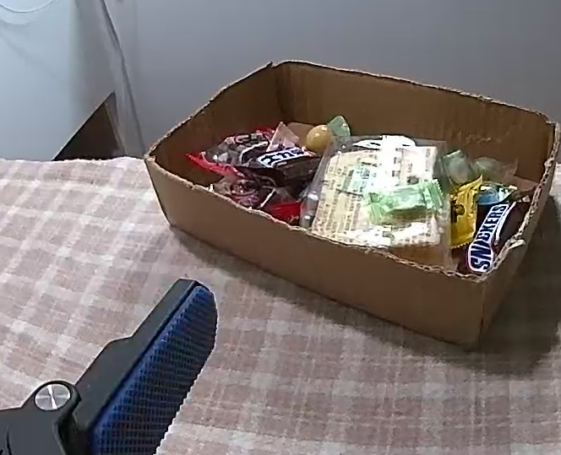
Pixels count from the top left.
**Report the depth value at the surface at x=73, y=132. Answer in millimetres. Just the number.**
833

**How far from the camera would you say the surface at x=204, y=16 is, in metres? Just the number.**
0.801

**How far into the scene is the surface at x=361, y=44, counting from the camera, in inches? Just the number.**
30.1

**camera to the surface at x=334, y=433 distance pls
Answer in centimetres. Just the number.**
25.8

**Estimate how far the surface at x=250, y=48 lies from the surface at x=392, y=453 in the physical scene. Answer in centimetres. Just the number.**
70.9

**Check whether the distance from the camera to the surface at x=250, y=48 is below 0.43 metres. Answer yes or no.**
no

